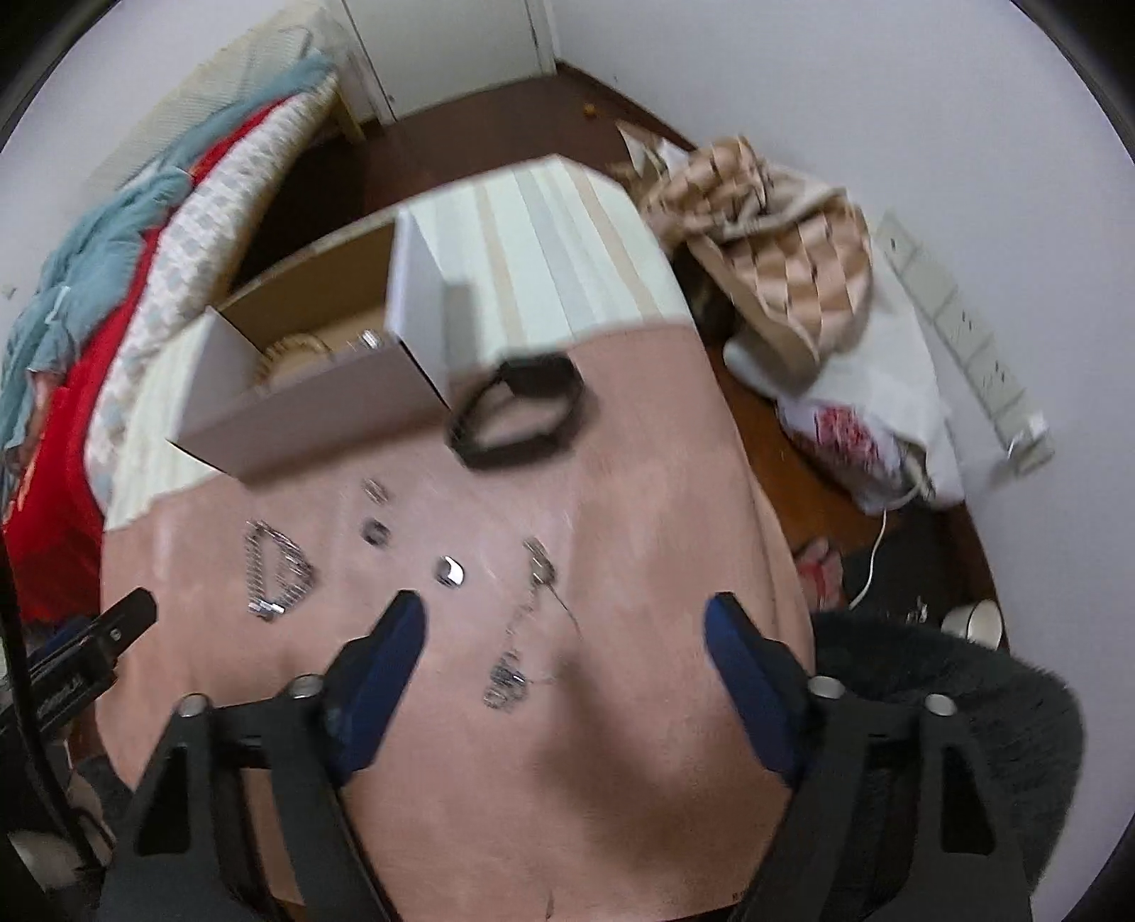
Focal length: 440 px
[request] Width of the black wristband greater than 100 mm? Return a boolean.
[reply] false
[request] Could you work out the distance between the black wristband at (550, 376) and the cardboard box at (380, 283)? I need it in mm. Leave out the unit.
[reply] 158
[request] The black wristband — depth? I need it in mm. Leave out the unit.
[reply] 220
